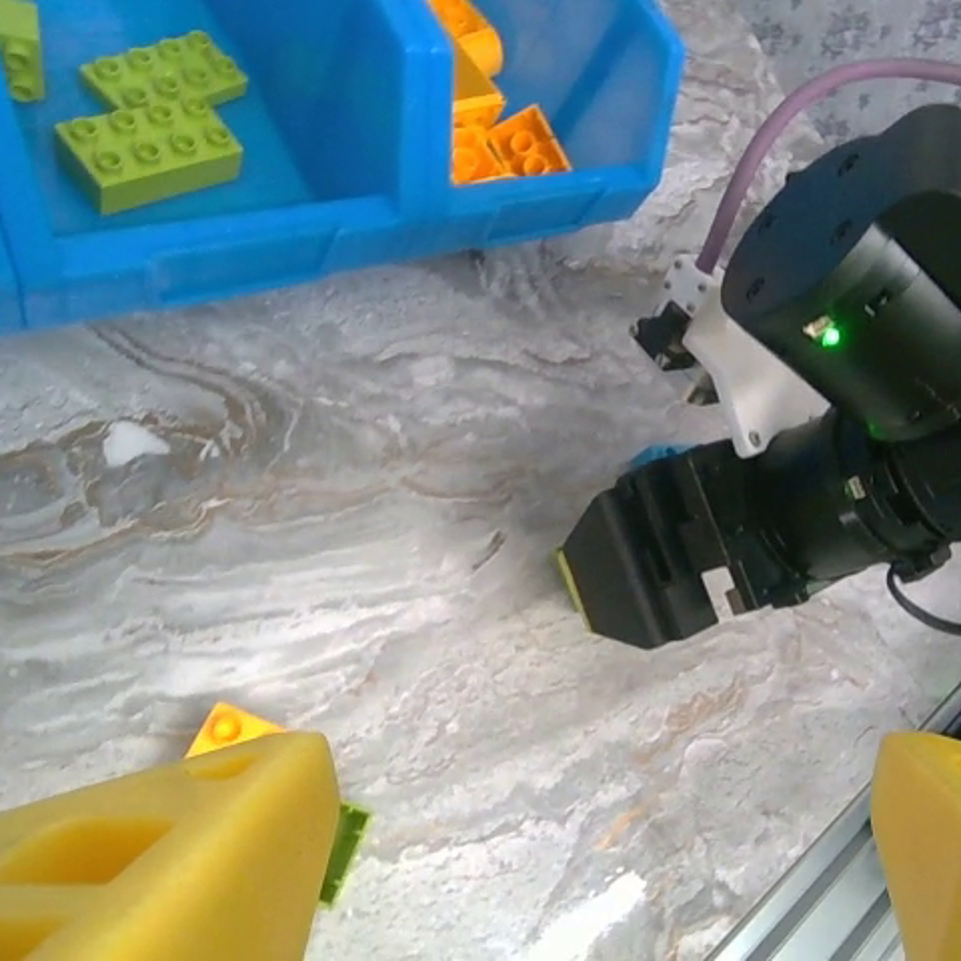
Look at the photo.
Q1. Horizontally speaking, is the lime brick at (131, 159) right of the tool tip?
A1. no

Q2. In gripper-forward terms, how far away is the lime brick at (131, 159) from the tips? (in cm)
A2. 27.5 centimetres

